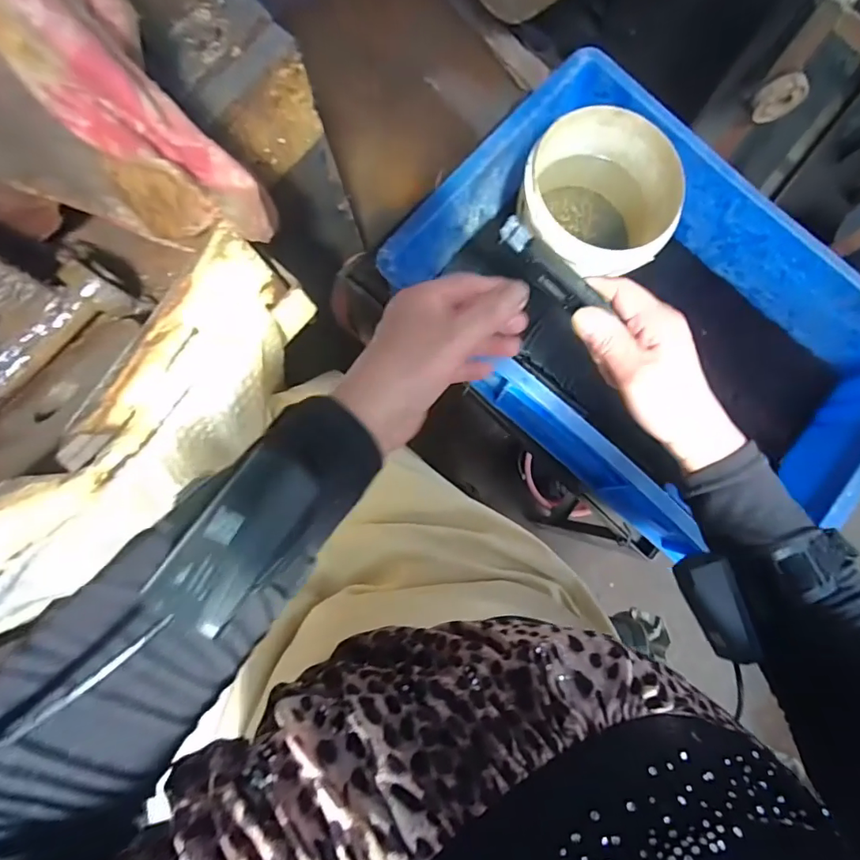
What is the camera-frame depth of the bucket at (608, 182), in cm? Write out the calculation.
Opposite edges: (601, 105), (601, 277)
Real size across the view ~ 19.1 cm
Size in the image = 277 - 105 = 172 px
Focal length ~ 500 px
Distance = focal length * real size / size in the image = 500 * 19.1 / 172 = 55.5 cm
